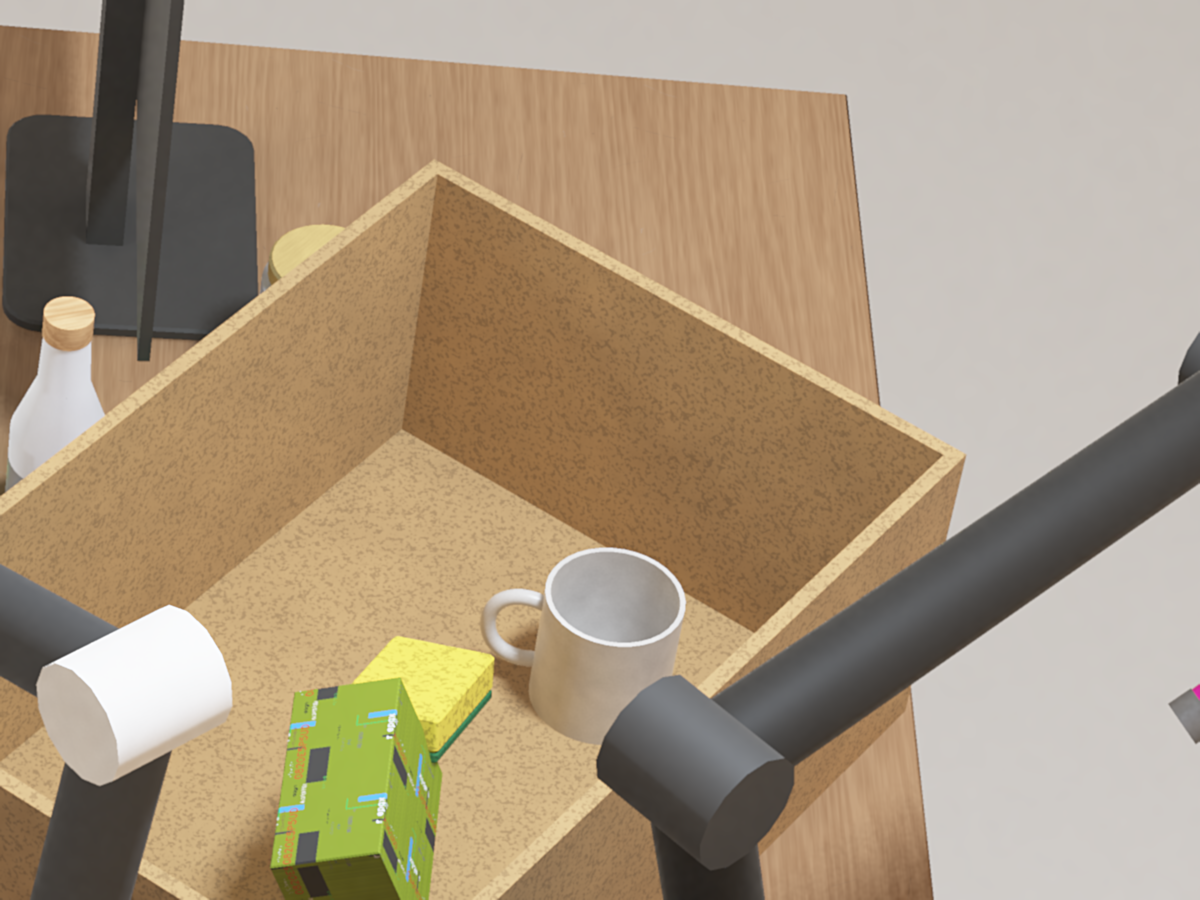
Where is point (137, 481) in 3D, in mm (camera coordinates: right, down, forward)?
(-277, 19, 3140)

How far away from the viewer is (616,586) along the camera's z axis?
3267mm

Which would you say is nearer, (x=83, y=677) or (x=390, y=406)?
(x=83, y=677)

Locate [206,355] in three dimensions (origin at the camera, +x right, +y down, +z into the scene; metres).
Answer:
(-0.235, -0.056, 3.137)

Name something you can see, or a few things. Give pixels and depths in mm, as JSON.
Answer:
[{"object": "monitor", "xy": [96, 203], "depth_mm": 3496}]

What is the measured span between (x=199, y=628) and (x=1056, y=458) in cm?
264.1

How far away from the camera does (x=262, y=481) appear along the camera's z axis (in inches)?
129.55

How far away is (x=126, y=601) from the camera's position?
3207 millimetres

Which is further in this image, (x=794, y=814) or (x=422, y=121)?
(x=422, y=121)

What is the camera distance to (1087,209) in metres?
5.217

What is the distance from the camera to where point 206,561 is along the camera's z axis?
327.7 cm

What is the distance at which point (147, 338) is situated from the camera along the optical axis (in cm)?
326.9

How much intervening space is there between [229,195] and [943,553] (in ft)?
3.087

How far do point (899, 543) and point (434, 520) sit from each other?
1.228 ft

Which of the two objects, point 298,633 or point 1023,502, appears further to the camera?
point 298,633

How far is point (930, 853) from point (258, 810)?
1457 millimetres

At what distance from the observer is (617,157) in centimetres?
367.7

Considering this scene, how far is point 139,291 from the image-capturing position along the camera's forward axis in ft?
10.811
